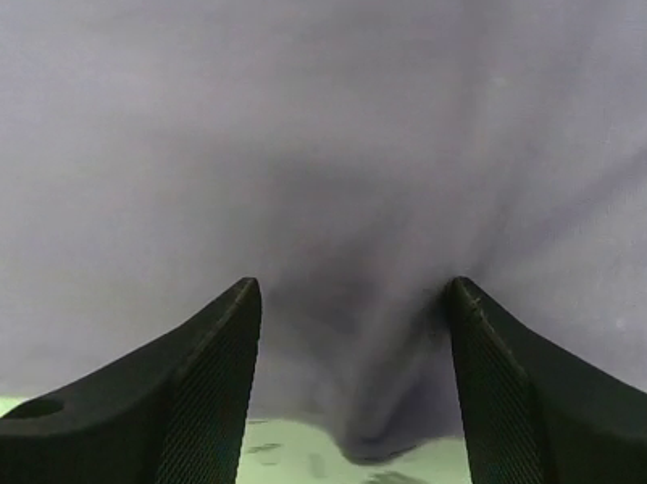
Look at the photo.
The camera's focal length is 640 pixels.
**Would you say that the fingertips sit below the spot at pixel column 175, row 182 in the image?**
Yes.

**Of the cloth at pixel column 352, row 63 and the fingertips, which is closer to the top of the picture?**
The cloth at pixel column 352, row 63.

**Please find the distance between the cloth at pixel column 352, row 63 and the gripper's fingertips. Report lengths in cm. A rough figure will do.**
5 cm.

